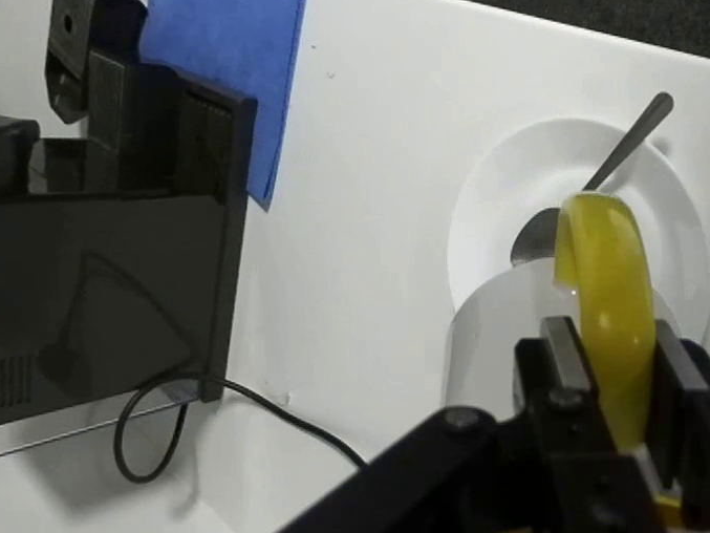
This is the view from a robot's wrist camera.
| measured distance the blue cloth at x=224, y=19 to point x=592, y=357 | 23.8 inches |
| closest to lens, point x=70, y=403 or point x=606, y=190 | point x=606, y=190 |
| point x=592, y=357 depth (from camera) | 5.8 inches |
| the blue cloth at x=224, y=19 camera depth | 26.7 inches |
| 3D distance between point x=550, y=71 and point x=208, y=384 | 18.4 inches |
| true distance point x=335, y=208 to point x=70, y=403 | 10.9 inches |
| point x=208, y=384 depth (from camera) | 29.2 inches |
